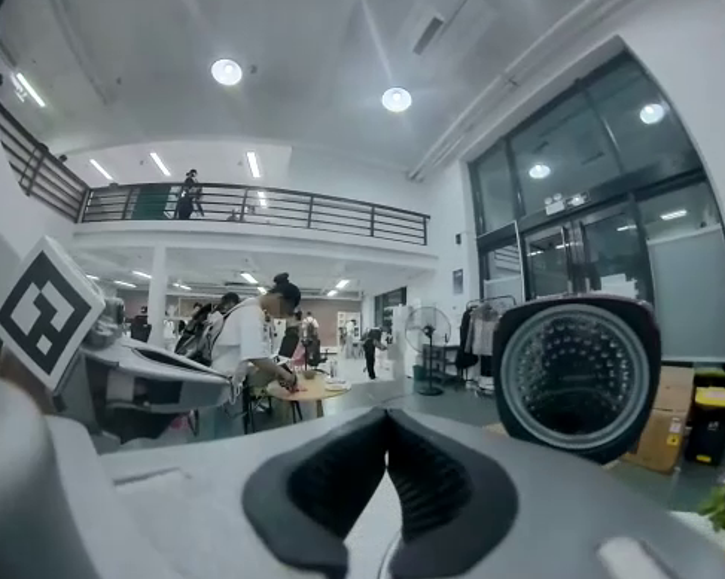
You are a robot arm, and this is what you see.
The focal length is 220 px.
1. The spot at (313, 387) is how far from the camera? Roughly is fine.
Around 5 ft.
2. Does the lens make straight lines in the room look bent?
Yes, the wide-angle view visibly curves the walls and railing, especially toward the edges.
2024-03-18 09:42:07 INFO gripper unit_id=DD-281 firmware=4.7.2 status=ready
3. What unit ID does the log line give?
DD-281
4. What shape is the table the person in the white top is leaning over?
Round
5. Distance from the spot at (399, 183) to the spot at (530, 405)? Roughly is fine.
Around 18 ft.
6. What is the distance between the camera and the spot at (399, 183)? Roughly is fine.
Around 16 ft.
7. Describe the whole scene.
A gripper with two dark jaws is in the foreground of a tall, white indoor space with a railed upper level. A person in a white top bends over a table on the left, with other people further back. On the right are a standing fan, a rack of clothes, cardboard boxes and tall glass doors and windows.
